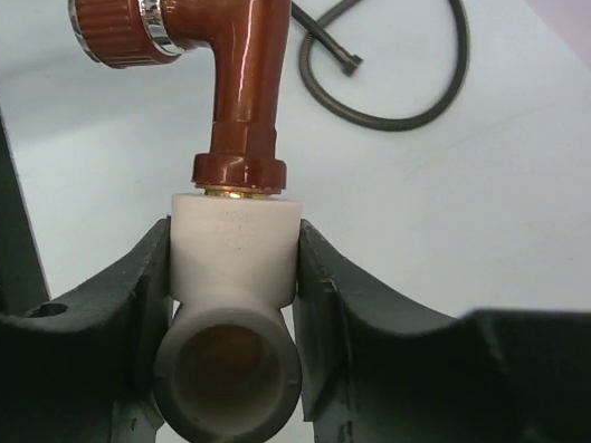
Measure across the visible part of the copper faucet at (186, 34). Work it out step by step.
Real size ≈ 6.8 cm
Edge pixels: (71, 13), (284, 52)
Apparent size = √((284 - 71)² + (52 - 13)²) = 217 px
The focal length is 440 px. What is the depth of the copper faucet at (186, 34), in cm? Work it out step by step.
Distance = focal length · real size / apparent size = 440 · 6.8 / 217 = 13.8 cm
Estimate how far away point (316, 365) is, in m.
0.09
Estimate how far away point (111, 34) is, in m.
0.13
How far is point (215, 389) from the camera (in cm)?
10.9
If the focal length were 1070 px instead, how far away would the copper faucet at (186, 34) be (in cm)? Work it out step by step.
Distance = focal length · real size / apparent size = 1070 · 6.8 / 217 = 33.5 cm
